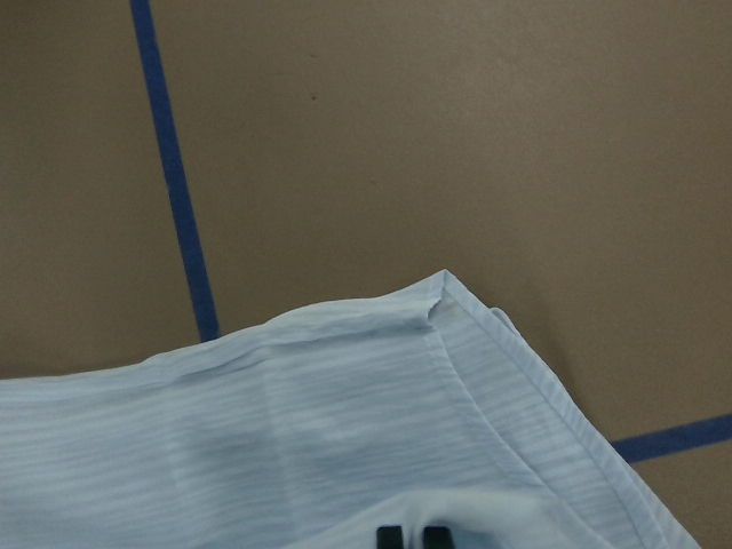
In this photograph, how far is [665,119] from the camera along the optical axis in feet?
0.747

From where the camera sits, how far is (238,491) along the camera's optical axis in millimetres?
223

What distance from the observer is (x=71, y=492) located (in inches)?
9.00

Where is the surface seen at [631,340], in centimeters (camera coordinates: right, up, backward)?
(10.8, -2.8, -21.7)

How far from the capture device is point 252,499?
222mm

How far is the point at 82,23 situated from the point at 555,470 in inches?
11.85

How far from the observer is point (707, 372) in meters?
0.213

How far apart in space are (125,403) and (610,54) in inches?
10.38

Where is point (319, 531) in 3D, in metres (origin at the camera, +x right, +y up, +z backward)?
(-0.020, -0.106, -0.218)

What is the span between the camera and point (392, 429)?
219 mm

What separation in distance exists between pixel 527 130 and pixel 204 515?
21.5 centimetres

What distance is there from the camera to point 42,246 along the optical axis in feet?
0.816

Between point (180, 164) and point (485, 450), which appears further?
point (180, 164)

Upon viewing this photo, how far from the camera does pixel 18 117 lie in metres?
0.259

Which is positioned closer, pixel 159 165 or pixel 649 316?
pixel 649 316

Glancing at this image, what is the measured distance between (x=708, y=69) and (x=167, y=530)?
30.5 centimetres

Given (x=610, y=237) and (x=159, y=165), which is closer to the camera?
(x=610, y=237)

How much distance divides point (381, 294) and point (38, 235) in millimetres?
165

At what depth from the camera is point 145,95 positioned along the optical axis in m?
0.253

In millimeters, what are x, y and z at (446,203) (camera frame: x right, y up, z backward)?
(34, 30, -230)

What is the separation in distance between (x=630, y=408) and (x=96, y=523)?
229mm
